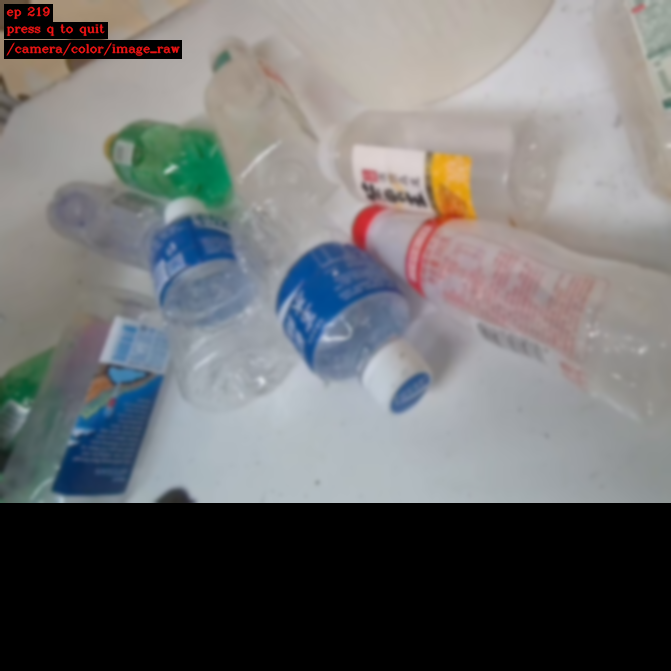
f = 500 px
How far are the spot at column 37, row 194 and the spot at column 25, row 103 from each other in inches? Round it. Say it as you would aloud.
Nine inches.
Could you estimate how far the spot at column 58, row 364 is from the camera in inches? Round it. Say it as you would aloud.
Sixteen inches.
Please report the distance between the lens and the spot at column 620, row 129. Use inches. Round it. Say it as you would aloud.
Ten inches.
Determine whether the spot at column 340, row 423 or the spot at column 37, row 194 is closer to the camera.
The spot at column 340, row 423.
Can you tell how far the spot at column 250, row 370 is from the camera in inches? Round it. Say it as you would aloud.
Thirteen inches.
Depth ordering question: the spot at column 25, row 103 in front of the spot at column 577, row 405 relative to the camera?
No.
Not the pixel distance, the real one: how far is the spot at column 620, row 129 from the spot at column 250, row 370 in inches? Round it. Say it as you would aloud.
Ten inches.
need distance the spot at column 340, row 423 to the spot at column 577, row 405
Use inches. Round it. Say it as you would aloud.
Six inches.
